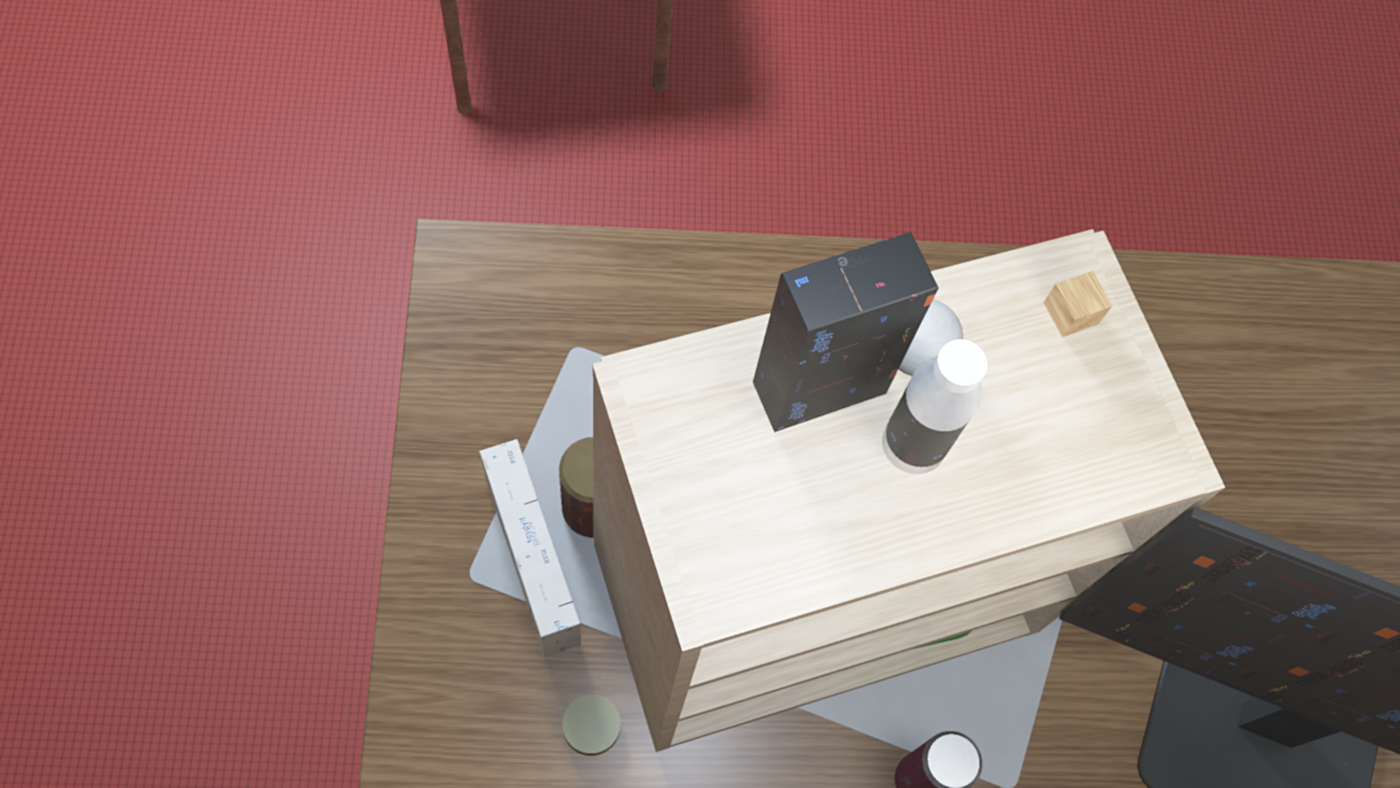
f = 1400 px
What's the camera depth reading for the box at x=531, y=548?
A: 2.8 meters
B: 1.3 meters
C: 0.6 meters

B

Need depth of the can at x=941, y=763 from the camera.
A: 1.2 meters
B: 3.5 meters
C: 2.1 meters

A

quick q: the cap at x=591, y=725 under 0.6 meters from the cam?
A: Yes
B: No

B

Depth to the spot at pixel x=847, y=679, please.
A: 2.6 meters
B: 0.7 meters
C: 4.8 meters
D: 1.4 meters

D

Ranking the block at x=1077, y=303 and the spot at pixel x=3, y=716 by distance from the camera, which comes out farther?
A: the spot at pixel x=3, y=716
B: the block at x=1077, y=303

A

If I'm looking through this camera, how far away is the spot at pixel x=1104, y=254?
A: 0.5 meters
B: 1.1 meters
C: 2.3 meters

B

